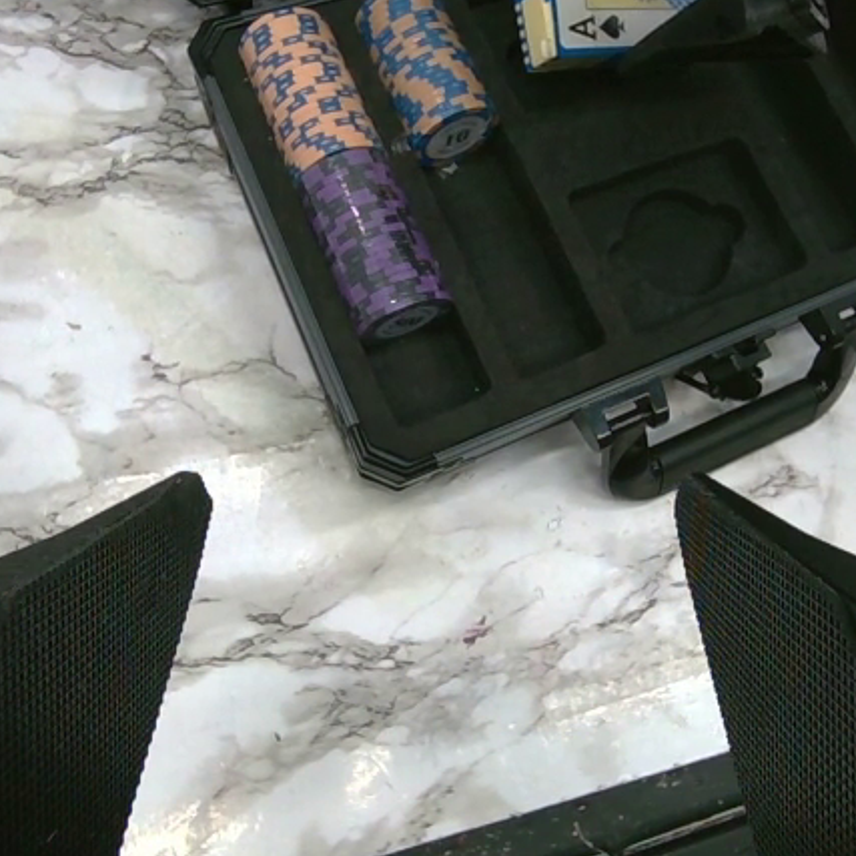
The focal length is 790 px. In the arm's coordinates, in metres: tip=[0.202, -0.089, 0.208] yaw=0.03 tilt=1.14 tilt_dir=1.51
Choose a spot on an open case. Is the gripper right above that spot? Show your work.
Open case: at (790, 163)
Spot straight below the gripper: (377, 552)
Offset right in the image ≈ 0.193 m
Offset up in the image ≈ 0.183 m
Image right, in the arm's axes = (cos(yaw), sin(yaw)) = (cos(0.03), sin(0.03)) = (1.000, 0.030)
Image up, in the arm's axes = (-sin(yaw), cos(yaw)) = (-0.030, 1.000)
Move = offset right × image right + offset up × image up = 0.193 × (1.000, 0.030) + 0.183 × (-0.030, 1.000) = (0.188, 0.189) m
Goal = tip + move = (0.202, -0.089) + (0.188, 0.189) = (0.390, 0.100) m
Distance to move = √(0.188² + 0.189²) = 0.267 m
Lined up (within 0.02 m)? 0.267 ≥ 0.02, so no
